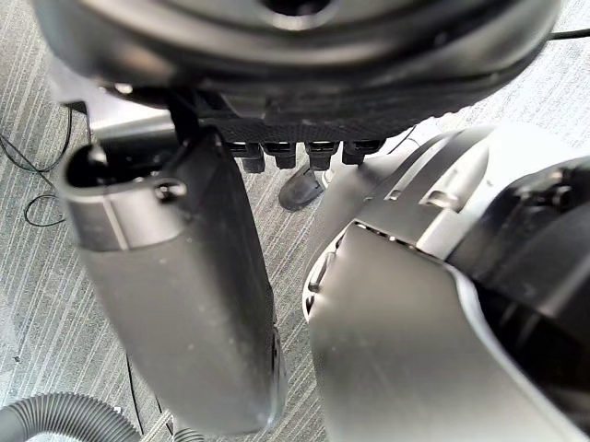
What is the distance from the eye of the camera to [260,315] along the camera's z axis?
0.07 meters

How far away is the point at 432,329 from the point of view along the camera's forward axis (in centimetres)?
6.5

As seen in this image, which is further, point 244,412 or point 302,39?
point 244,412

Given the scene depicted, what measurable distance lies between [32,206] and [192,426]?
0.89 metres

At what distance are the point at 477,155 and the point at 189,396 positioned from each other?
123mm

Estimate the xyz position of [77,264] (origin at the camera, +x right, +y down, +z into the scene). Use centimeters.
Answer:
(-56.3, 10.0, 70.7)

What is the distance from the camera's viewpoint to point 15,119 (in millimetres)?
645

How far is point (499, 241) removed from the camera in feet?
0.27

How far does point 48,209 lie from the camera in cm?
68.3

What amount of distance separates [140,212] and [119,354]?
91.0 centimetres

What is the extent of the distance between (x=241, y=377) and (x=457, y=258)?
0.07 m

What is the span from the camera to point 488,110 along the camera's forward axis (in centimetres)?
52.9

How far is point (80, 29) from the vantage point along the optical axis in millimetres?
39

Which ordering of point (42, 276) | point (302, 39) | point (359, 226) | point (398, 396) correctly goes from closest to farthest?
point (302, 39) → point (398, 396) → point (359, 226) → point (42, 276)

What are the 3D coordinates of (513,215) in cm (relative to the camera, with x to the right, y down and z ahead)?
(6.4, -0.3, 8.4)

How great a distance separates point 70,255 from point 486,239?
0.89 metres

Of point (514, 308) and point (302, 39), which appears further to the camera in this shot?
point (514, 308)

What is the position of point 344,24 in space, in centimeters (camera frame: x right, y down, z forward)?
(0.6, -2.9, 4.0)

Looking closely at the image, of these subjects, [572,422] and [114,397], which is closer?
[572,422]

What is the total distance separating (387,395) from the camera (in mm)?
65

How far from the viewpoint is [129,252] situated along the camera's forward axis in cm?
4.4

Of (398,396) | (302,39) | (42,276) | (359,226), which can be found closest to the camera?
(302,39)

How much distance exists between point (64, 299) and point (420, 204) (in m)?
0.94
